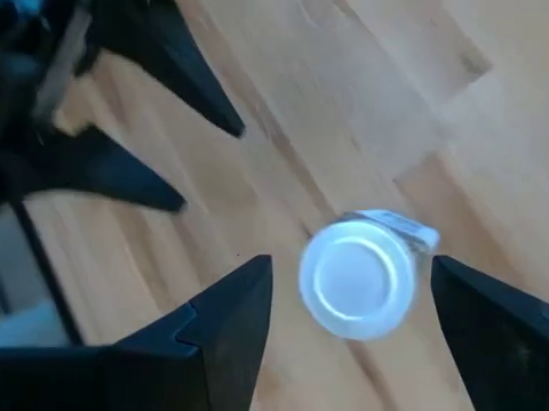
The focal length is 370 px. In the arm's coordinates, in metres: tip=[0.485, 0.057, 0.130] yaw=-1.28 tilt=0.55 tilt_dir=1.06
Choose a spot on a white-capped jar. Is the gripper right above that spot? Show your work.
White-capped jar: at (366, 255)
Spot straight below the gripper: (378, 259)
Gap right in the picture ≈ -0.005 m
Gap up in the picture ≈ 0.001 m
Picture right, in the arm's axes = (cos(yaw), sin(yaw)) = (cos(-1.28), sin(-1.28)) = (0.287, -0.958)
Picture up, in the arm's axes = (-sin(yaw), cos(yaw)) = (0.958, 0.287)
Move = gap right · picture right + gap up · picture up = -0.005 · (0.287, -0.958) + 0.001 · (0.958, 0.287) = (0.000, 0.005) m
Target = tip + move = (0.485, 0.057) + (0.000, 0.005) = (0.485, 0.062) m
Distance to move = √(0.000² + 0.005²) = 0.005 m
Lined up (within 0.02 m)? 0.005 < 0.02, so yes
